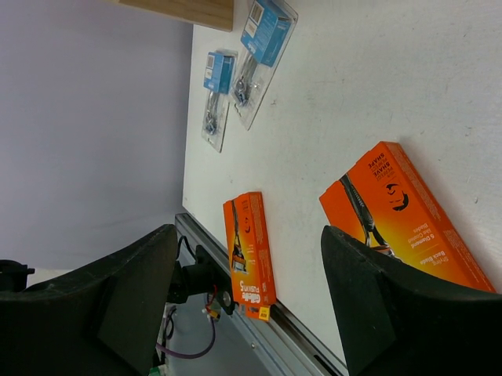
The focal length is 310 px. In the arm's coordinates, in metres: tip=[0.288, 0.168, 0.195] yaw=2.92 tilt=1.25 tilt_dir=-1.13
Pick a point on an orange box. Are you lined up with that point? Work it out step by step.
Orange box: at (253, 287)
Where the gripper would land, going straight down: (461, 208)
Gap right in the image ≈ -0.283 m
Gap up in the image ≈ -0.148 m
Image right, in the arm's axes = (cos(yaw), sin(yaw)) = (cos(2.92), sin(2.92)) = (-0.976, 0.220)
Image up, in the arm's axes = (-sin(yaw), cos(yaw)) = (-0.220, -0.976)
Move = gap right · image right + gap up · image up = -0.283 · (-0.976, 0.220) + (-0.148) · (-0.220, -0.976) = (0.309, 0.082) m
Goal = tip + move = (0.288, 0.168) + (0.309, 0.082) = (0.597, 0.250) m
Distance to move = √(0.309² + 0.082²) = 0.320 m
Lined up (within 0.02 m)? 0.320 ≥ 0.02, so no
